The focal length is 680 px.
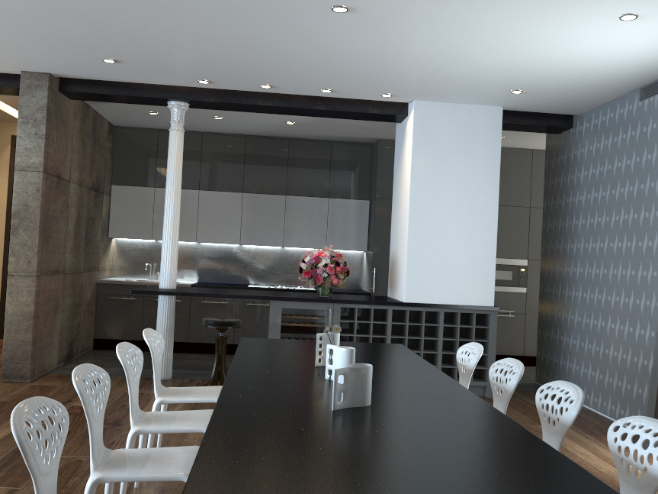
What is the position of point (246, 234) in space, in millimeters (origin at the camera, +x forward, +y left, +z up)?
(9382, 1141, 180)

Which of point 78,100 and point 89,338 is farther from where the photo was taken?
point 89,338

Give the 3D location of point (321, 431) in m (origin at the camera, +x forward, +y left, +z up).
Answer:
(2.40, 0.03, -0.65)

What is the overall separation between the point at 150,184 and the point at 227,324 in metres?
3.53

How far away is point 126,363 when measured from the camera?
3.43 meters

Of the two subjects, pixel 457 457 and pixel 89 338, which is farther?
pixel 89 338

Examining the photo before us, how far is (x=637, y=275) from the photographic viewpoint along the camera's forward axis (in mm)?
5880

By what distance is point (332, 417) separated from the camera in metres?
2.62

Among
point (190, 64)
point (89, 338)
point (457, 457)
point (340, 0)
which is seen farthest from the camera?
point (89, 338)

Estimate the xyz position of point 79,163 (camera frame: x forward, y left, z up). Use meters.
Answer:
(7.74, 2.85, 0.95)

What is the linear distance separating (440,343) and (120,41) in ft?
13.6

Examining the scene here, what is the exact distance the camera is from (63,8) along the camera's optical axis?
4.76 m

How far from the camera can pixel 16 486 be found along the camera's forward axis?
3747 mm

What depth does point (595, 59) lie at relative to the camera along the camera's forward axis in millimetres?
5255

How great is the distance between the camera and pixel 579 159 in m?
7.12

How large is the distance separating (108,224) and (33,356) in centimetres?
296

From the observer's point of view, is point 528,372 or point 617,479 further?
point 528,372

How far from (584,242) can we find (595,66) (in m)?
2.11

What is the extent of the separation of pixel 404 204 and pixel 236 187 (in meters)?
3.11

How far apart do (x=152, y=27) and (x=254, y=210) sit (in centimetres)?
450

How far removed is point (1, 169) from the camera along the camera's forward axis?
9353 millimetres

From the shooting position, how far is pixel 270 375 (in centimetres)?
346

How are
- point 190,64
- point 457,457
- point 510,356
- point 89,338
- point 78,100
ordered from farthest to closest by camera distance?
point 510,356
point 89,338
point 78,100
point 190,64
point 457,457
